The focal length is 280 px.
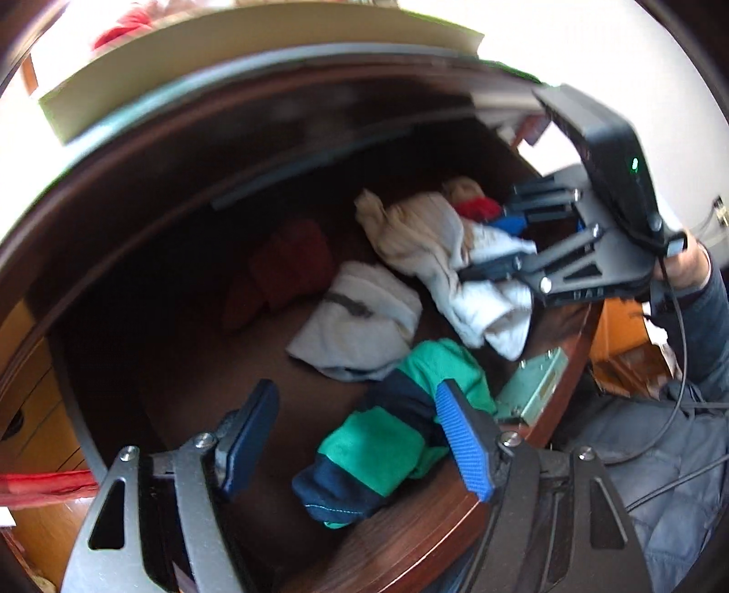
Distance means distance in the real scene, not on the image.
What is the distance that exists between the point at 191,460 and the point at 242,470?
0.017 meters

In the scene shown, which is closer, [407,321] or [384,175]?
[407,321]

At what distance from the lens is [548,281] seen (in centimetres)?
12.0

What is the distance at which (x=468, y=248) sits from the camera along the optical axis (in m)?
0.176

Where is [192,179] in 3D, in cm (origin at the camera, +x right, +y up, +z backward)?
(-6.0, 4.8, -8.1)

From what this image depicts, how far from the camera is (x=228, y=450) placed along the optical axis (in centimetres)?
7.0

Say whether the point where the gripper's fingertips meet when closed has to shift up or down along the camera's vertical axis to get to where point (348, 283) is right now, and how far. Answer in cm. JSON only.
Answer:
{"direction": "up", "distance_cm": 5.4}

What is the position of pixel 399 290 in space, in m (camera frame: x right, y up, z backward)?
(0.030, 0.015, -0.190)

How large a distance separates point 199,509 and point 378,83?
0.161 metres

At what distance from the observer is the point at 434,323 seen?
0.208 meters

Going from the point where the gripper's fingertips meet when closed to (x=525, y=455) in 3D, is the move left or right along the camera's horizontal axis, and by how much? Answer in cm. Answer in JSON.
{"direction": "right", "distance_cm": 5.0}

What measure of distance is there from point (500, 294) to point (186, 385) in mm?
213

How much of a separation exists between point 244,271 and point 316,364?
8.4cm

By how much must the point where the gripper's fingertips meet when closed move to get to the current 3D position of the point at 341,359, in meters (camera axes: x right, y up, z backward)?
(-0.009, 0.005, -0.043)

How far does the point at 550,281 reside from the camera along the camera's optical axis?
119 mm

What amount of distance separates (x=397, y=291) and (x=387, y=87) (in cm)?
12.8

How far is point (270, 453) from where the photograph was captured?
15.7cm

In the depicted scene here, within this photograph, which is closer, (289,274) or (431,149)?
(289,274)

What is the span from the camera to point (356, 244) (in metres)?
0.224

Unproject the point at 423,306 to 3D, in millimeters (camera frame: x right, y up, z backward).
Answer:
(51, 5, -210)

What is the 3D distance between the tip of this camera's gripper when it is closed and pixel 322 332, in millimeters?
57

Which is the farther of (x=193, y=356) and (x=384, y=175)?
(x=384, y=175)

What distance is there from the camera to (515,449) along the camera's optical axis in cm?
6.7

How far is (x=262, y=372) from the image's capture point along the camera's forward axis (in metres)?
0.174

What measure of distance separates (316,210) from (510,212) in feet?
0.517

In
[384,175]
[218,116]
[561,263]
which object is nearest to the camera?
[218,116]

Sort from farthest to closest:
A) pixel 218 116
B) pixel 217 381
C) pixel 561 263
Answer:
pixel 217 381, pixel 561 263, pixel 218 116
